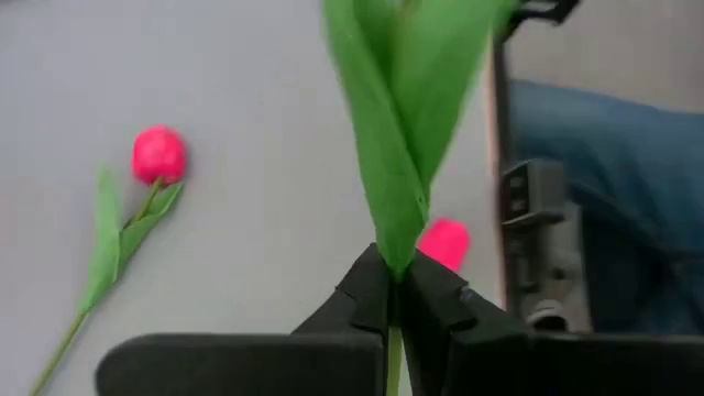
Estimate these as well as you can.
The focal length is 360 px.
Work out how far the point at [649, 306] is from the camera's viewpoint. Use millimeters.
around 557 mm
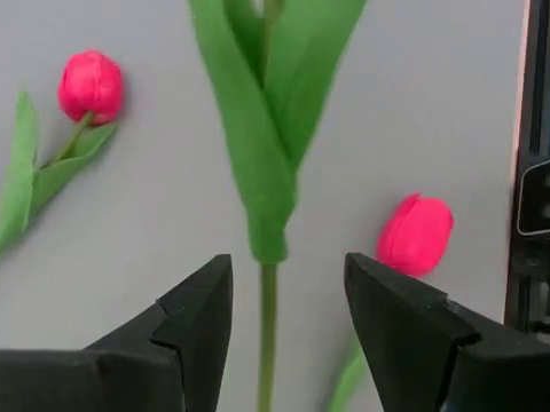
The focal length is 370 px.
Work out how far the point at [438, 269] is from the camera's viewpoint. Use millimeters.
around 224 mm
